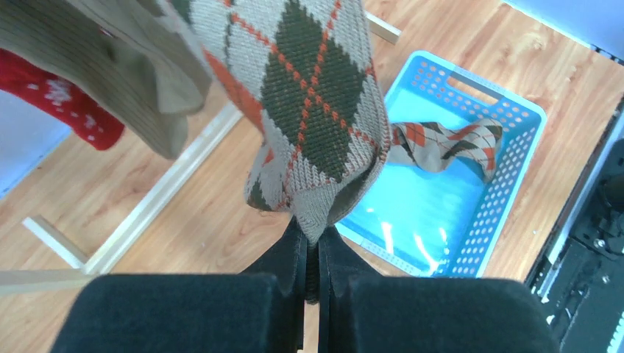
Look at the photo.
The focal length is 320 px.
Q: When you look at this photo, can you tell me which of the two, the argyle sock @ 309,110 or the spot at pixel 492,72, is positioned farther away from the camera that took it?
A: The spot at pixel 492,72.
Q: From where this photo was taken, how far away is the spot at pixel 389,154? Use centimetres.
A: 49.7cm.
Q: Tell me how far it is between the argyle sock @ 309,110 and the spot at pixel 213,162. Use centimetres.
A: 44.1cm.
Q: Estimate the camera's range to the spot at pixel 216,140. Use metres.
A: 0.505m.
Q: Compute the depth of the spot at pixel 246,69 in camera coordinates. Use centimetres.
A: 9.2cm.
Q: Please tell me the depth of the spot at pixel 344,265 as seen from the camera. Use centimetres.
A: 8.6cm.
